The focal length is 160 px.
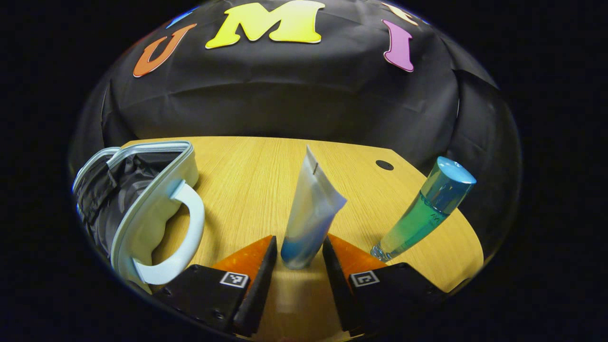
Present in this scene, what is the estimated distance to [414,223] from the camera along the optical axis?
0.299 ft

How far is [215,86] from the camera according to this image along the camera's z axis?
321mm

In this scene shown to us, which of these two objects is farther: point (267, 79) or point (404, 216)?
point (267, 79)

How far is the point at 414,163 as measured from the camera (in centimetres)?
57.3

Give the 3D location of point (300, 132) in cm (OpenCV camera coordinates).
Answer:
(-0.3, -14.9, 46.3)

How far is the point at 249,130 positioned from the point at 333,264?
0.455 meters

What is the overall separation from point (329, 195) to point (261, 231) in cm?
12.6

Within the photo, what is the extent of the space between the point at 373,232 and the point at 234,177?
247 millimetres

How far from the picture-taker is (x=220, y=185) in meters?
0.231

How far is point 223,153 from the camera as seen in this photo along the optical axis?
333 millimetres

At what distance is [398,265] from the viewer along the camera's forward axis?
64 mm

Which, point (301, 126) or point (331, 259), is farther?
point (301, 126)

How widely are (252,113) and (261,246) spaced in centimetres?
41.1

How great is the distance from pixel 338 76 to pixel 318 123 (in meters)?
0.183

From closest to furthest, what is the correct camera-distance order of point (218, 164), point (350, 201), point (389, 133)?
point (350, 201), point (218, 164), point (389, 133)

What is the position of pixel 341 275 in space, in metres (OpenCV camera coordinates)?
(0.025, 0.071, 0.072)

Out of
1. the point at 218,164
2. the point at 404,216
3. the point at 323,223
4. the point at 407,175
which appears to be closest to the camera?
the point at 323,223

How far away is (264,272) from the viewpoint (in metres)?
0.081

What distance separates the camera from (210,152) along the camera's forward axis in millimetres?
331

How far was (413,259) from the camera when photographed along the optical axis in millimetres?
134

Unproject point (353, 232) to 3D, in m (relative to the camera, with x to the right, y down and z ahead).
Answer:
(0.068, 0.087, 0.180)

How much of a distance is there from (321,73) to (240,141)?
324 millimetres

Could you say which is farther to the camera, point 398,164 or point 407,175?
point 398,164
